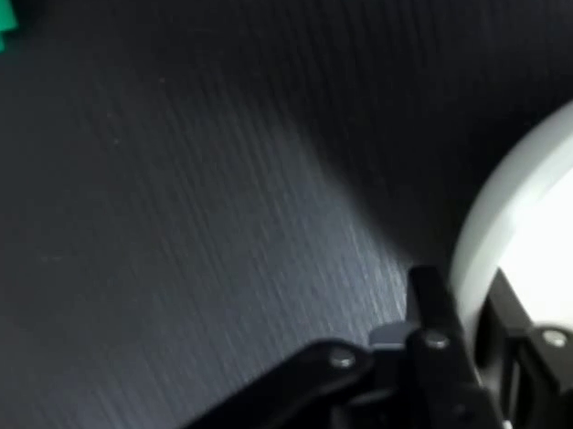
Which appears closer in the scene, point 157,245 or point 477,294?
point 477,294

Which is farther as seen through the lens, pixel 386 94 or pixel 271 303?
pixel 271 303

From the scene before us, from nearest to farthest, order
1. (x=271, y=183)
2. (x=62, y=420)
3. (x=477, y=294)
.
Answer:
(x=477, y=294) < (x=271, y=183) < (x=62, y=420)

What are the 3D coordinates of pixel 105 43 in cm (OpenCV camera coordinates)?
(-4.9, -4.6, 18.7)

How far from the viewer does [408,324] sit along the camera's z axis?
14.1 centimetres

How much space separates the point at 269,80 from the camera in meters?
0.190

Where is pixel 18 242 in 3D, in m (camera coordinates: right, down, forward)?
(-0.082, 0.009, 0.212)

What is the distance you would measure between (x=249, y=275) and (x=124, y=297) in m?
0.041

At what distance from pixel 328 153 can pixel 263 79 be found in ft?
0.093

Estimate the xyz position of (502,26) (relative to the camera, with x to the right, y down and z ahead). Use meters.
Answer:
(0.059, -0.052, 0.182)

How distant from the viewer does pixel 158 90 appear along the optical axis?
192mm

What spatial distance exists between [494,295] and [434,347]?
0.104 ft

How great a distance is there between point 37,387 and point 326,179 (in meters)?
0.124

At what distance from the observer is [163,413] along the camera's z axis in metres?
0.236

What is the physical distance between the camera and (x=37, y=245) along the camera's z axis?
212mm

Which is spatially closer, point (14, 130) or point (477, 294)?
point (477, 294)

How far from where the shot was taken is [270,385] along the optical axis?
0.111 m

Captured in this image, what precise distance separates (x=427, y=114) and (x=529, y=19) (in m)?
0.037

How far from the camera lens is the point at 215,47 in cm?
18.7

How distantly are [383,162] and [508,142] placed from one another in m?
0.037

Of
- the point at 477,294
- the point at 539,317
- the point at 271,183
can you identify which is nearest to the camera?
the point at 477,294

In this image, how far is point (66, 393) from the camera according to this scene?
234 mm

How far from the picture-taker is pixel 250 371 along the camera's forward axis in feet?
0.751
